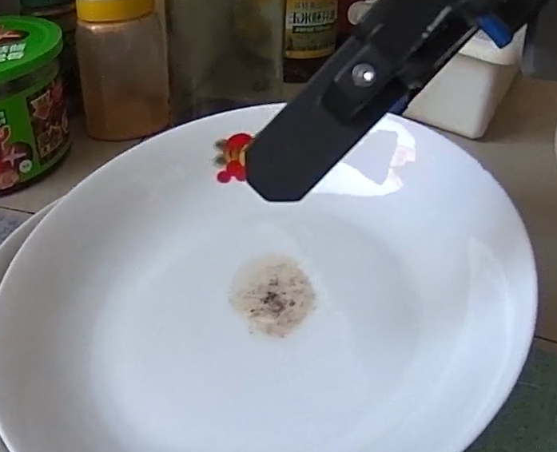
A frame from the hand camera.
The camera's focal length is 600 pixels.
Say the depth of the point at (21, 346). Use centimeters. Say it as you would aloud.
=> seventeen centimetres
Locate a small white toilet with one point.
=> small white toilet not found
